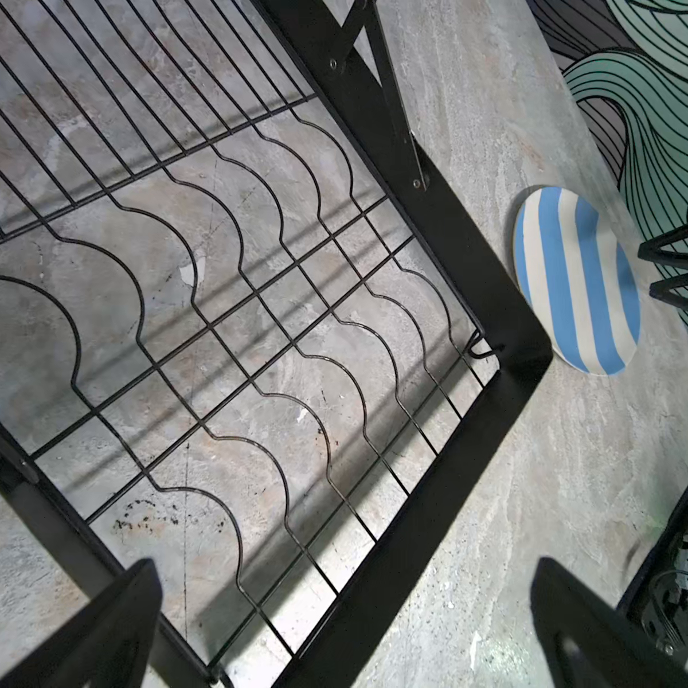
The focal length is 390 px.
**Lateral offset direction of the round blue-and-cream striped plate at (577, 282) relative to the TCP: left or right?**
right

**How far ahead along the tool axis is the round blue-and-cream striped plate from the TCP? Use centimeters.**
35.0

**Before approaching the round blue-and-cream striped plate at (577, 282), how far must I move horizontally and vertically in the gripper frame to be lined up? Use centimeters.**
right 25.6, then down 4.1

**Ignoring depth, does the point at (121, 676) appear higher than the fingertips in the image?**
no

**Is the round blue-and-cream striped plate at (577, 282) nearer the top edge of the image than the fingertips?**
yes

